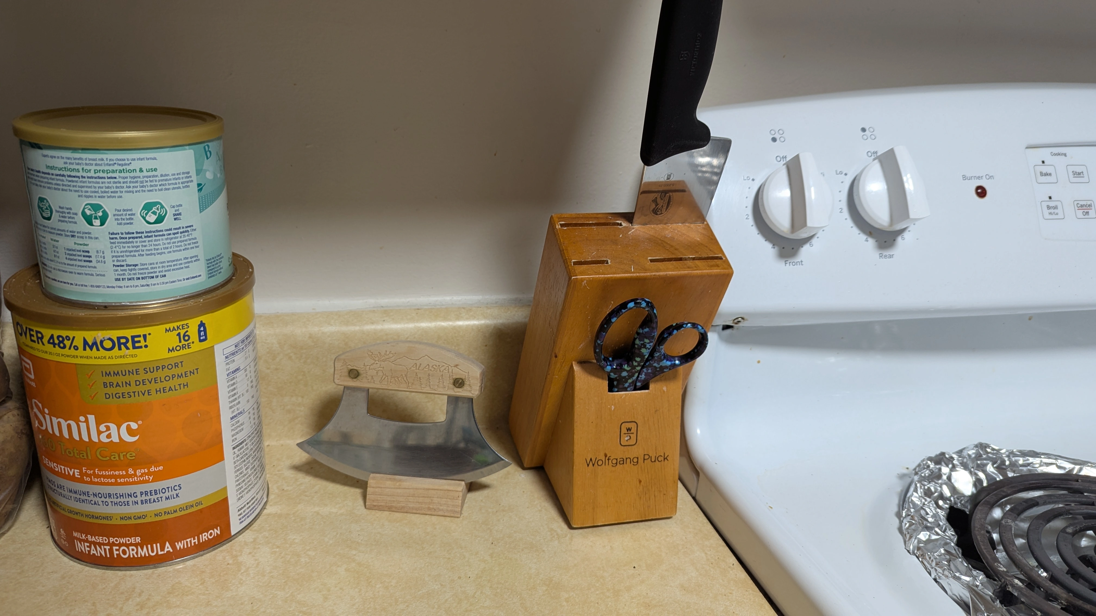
how far away is point <585, 528> from the camera in this shot
Use centimetres.
Answer:
62.2 centimetres
how far away is the curved steel ulu blade from the camera in this shot
Use centimetres.
Answer:
64.5 centimetres
how far away is the scissors from the camera in this shot
Use centimetres.
Answer:
58.6 centimetres
how far away is the orange can label located at <147, 435> from the camera in this shot
Use centimetres.
Answer:
53.5 centimetres
how far away is the gold plastic lid located at <118, 127> from the camera in this shot
Use centimetres.
Answer:
49.9 centimetres
how far away is point <168, 86> from the camera in this shot
Use centimetres.
Answer:
60.9 centimetres
